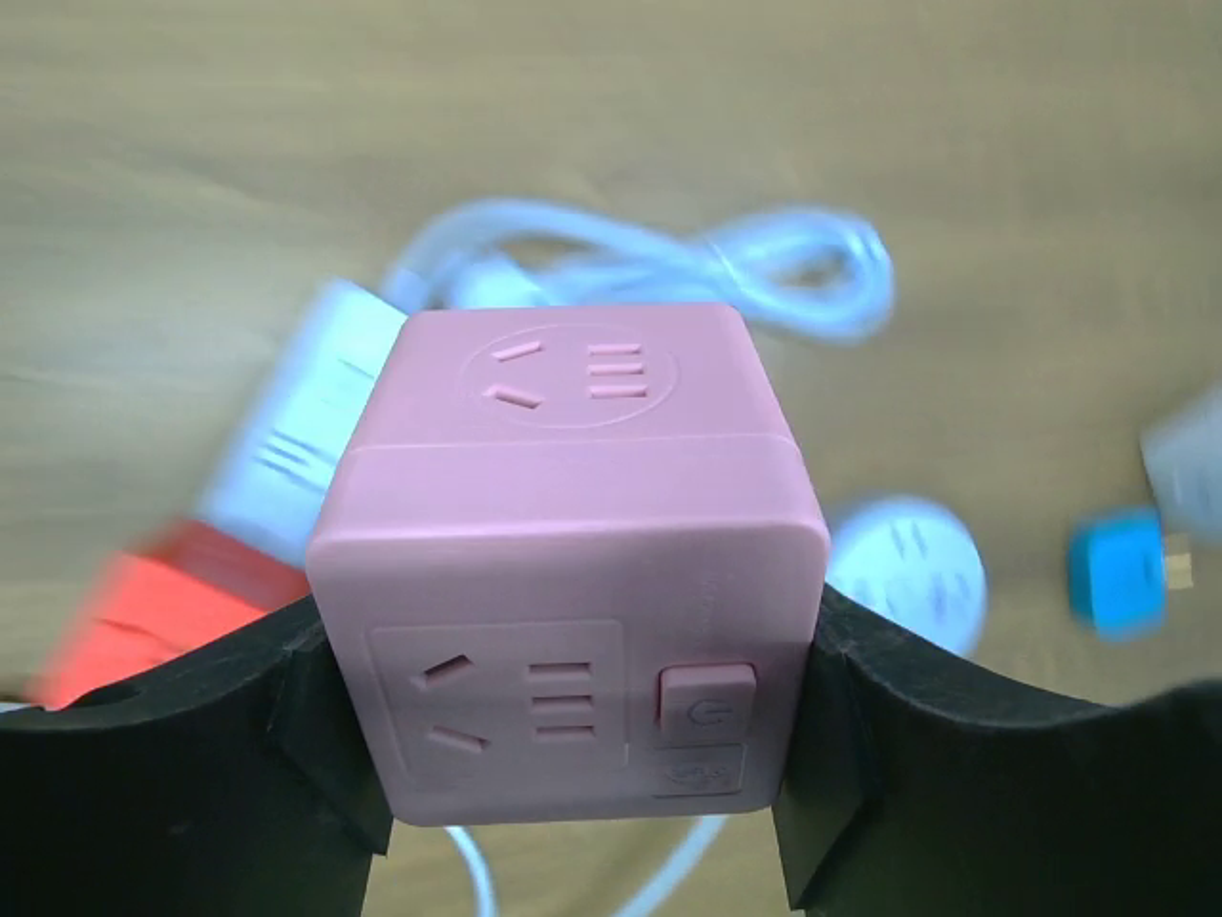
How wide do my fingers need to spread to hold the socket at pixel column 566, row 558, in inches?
I'd estimate 2.3 inches.

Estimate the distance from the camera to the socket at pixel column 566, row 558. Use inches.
Estimated at 3.2 inches.

